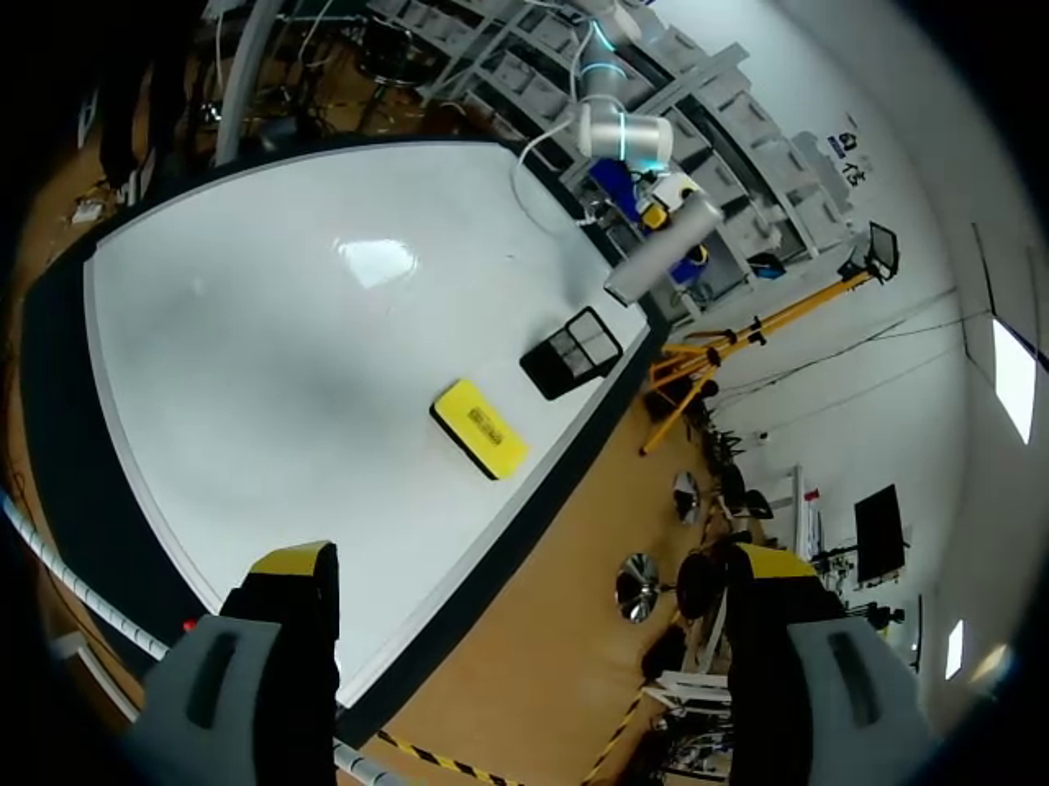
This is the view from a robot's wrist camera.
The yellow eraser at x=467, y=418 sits 35.3 cm from the camera.
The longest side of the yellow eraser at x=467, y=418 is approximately 11.1 cm.
